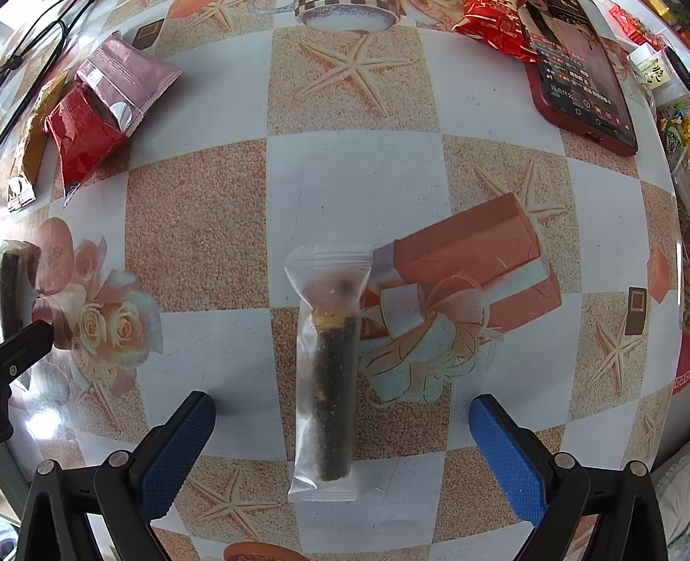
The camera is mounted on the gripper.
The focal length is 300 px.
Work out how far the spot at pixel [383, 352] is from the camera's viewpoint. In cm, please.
Around 12.2 cm.

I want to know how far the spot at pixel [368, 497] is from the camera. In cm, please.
Around 12.5 cm.

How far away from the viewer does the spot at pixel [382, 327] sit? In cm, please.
Around 12.1 cm.

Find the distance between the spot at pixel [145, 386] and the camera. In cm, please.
Around 12.2 cm.

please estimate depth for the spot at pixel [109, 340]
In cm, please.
Around 12.1 cm.

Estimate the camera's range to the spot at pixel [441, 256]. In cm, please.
Around 11.8 cm.

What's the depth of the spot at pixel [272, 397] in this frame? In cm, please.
Around 12.3 cm.

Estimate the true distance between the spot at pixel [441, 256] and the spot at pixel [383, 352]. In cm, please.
Around 4.6 cm.

